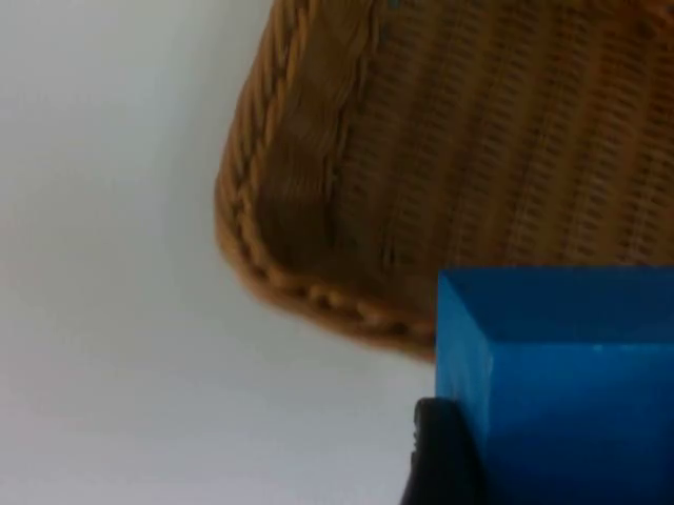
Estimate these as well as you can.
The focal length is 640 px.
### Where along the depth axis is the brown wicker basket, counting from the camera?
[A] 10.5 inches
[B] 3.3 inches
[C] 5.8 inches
[A]

